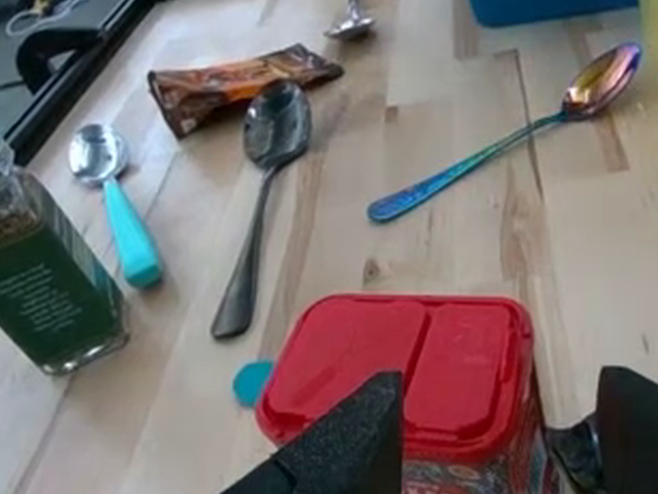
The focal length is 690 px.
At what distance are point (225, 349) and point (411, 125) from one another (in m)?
0.180

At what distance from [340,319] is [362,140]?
248 millimetres

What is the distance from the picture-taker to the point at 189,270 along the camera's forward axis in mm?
374

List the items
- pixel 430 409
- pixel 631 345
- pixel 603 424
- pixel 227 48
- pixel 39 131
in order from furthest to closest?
pixel 227 48 → pixel 39 131 → pixel 631 345 → pixel 430 409 → pixel 603 424

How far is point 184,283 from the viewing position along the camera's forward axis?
0.366 metres

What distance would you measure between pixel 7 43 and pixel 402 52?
13.684 feet

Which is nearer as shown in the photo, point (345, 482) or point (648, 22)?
point (345, 482)

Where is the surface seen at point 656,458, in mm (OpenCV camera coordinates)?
(38, 25, 75)

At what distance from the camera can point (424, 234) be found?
332 millimetres

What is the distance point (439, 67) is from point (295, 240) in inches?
7.01

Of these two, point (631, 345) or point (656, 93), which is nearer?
point (631, 345)

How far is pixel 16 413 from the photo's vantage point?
1.087 ft

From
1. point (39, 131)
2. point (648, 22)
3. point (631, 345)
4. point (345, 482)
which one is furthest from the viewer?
point (39, 131)

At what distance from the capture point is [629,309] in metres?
0.256

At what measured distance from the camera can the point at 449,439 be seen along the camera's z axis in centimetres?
14.7

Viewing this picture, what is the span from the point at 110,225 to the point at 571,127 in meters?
0.273

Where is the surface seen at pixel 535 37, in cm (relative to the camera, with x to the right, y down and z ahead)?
(13.8, -14.0, 45.3)

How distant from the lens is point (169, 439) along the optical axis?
0.287 meters

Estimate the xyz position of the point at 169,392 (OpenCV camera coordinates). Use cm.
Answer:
(-6.7, 6.3, 30.8)

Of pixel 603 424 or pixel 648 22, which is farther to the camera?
pixel 648 22

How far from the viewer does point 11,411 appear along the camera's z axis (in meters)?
0.333

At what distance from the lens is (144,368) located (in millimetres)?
325

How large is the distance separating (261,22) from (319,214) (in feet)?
1.039
